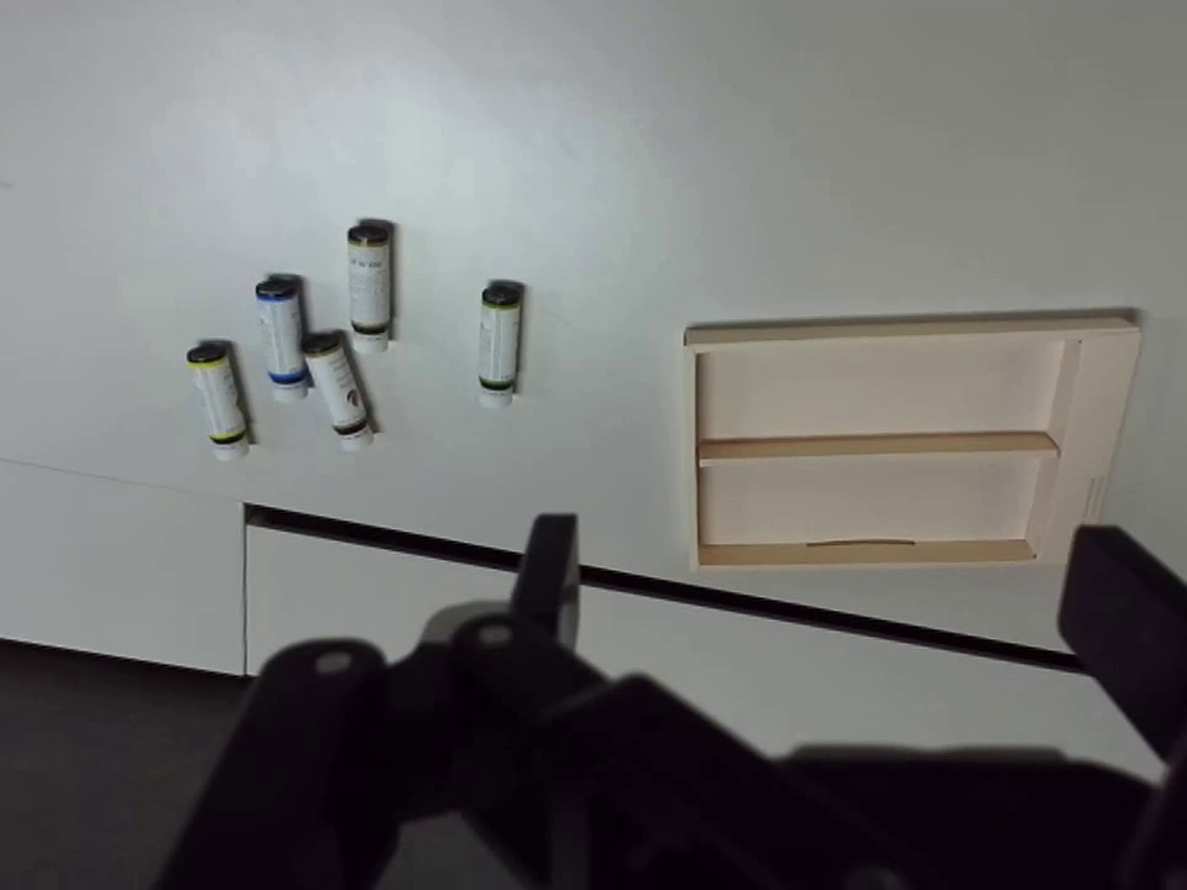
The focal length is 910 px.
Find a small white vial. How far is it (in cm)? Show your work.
Location: (324, 344)
Edge pixels: (318, 333), (358, 450)
Size in pixels = sqrt((358 - 318)^2 + (450 - 333)^2) = 124 px
Real size: about 8.5 cm
Distance from the camera = focal length * real size / size in pixels = 910 * 8.5 / 124 = 62.4 cm
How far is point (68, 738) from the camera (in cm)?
70.3
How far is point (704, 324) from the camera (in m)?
0.59
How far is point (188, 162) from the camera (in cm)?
53.8
